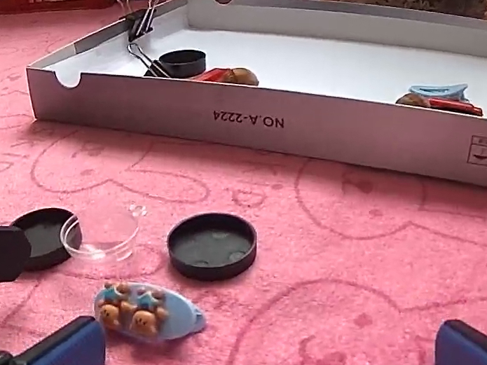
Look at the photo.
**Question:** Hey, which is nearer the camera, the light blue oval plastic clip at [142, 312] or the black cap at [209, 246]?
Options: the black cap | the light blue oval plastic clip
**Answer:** the light blue oval plastic clip

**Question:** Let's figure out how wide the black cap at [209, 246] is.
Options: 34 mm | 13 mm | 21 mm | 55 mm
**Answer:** 34 mm

